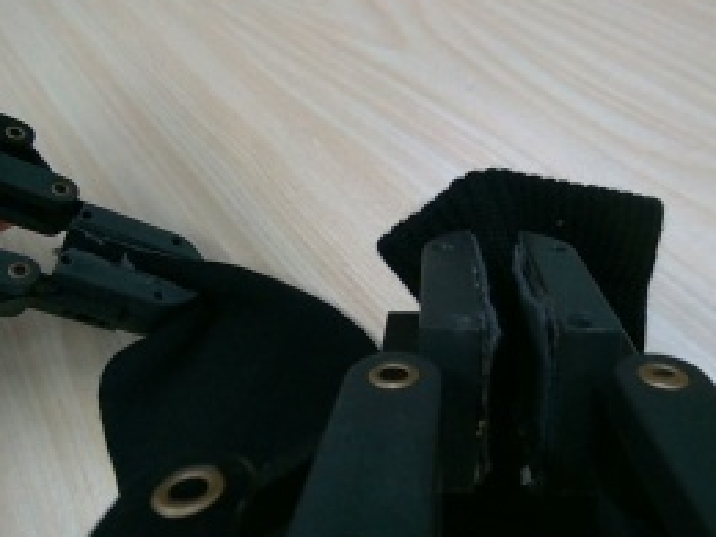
> Which of the point at column 152, row 497 and the ribbed cuff @ column 549, row 210 is at the greater distance from the camera?
the ribbed cuff @ column 549, row 210
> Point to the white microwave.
I can't find the white microwave in this picture.
